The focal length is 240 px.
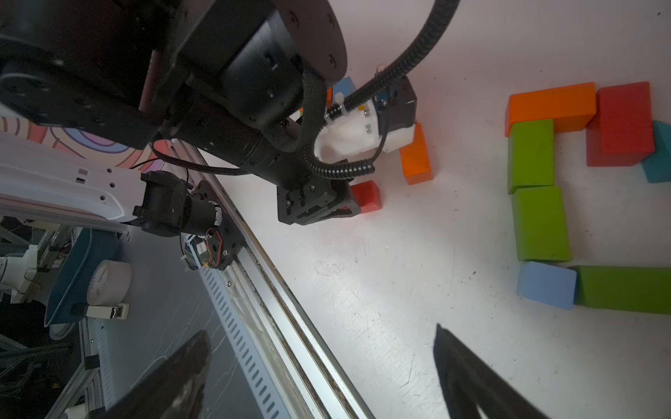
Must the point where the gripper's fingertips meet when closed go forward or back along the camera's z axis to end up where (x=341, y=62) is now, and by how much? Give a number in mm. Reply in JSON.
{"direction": "forward", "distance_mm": 43}

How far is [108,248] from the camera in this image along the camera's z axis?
622 mm

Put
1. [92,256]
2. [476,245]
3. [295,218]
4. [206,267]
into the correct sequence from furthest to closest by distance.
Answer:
1. [92,256]
2. [206,267]
3. [476,245]
4. [295,218]

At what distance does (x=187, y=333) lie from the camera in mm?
434

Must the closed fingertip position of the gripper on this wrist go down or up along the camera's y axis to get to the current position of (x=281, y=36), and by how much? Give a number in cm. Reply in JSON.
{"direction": "up", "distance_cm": 12.6}

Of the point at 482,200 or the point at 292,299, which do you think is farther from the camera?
the point at 292,299

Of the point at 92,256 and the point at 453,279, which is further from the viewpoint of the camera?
the point at 92,256

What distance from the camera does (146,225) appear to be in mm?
347

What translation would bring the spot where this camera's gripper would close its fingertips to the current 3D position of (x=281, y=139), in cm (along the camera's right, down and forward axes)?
(-3.3, -9.9, 8.0)

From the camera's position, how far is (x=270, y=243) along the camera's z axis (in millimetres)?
394

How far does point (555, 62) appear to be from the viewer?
0.258 m

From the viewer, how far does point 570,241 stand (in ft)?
0.717

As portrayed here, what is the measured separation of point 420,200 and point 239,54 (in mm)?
245

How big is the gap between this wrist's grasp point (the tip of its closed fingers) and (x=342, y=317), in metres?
0.228

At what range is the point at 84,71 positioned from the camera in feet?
0.354

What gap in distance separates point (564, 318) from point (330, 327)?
0.776 feet

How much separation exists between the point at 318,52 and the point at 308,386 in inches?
13.68

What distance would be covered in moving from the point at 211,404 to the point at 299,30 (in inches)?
18.92

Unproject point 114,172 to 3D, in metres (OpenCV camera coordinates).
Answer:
(-0.281, -0.046, 0.315)

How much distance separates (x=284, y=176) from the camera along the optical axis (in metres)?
0.212

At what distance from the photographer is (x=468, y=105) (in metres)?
0.291

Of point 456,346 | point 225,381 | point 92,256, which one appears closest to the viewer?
point 456,346

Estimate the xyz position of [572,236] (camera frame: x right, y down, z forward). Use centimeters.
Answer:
(23.1, 2.4, 21.9)

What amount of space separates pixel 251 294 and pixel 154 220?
179mm

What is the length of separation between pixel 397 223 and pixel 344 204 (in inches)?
4.02

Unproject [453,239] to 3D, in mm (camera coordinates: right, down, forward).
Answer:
(146, 32, 266)

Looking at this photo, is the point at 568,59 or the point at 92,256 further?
the point at 92,256
